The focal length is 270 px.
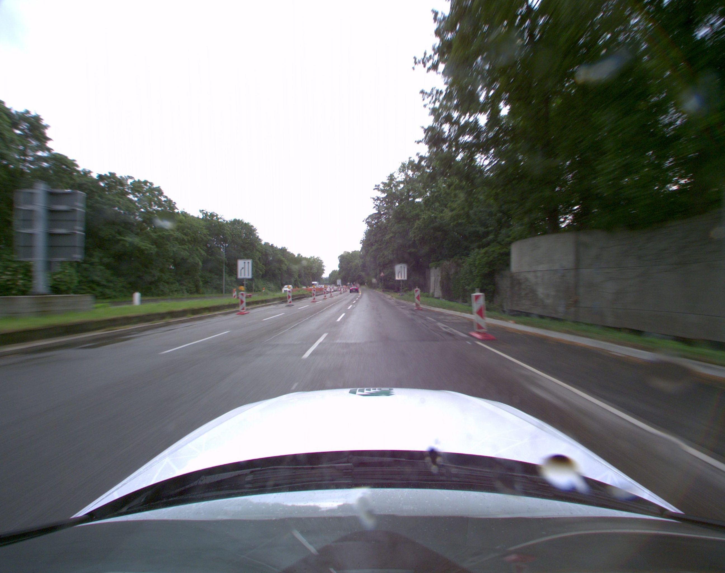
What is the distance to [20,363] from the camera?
5.86 meters

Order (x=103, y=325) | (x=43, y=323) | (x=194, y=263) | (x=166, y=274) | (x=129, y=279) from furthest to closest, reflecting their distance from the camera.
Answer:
1. (x=194, y=263)
2. (x=166, y=274)
3. (x=129, y=279)
4. (x=103, y=325)
5. (x=43, y=323)

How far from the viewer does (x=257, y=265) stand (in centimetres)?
6510

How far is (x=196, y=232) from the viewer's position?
143ft

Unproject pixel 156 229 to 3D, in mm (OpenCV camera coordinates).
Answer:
(-26605, -6959, 34154)

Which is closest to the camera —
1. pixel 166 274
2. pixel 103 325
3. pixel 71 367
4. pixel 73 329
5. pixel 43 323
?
pixel 71 367

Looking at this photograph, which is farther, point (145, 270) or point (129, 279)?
point (129, 279)

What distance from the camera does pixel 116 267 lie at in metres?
34.1

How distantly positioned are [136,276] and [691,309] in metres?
45.6

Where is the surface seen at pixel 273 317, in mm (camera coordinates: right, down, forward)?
(-4627, 1604, 13374)

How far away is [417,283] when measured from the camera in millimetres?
37131

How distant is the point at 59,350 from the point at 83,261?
4.24 metres

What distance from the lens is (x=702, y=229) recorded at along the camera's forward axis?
7.89 meters

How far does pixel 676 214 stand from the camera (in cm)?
955

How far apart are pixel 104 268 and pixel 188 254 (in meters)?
8.87

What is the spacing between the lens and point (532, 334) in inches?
306

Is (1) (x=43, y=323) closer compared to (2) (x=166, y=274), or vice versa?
(1) (x=43, y=323)

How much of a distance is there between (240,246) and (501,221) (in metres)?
50.9

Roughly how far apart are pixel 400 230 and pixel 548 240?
28.5 metres

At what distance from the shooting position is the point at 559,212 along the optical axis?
14.7 m

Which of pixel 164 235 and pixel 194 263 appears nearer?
pixel 164 235

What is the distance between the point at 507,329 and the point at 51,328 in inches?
534

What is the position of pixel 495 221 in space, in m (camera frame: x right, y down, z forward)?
(11.55, -5.65, 24.44)
